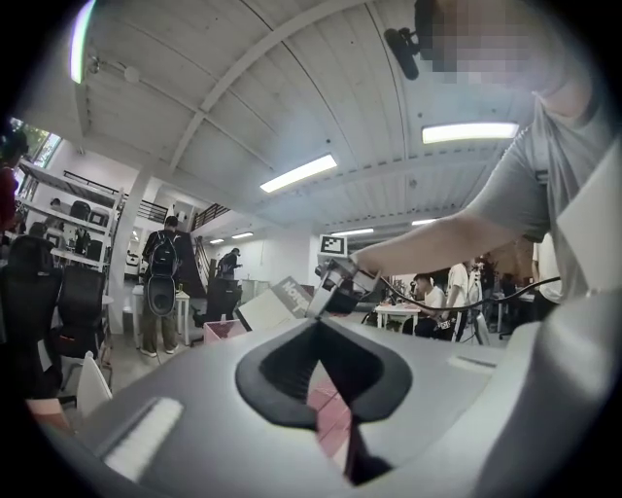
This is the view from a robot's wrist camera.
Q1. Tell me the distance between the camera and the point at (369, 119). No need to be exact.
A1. The camera is 4 feet from the point at (369, 119).

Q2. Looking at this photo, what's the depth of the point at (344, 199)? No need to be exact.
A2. Maybe 10 feet.

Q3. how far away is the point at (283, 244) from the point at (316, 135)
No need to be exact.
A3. 10 feet or so.

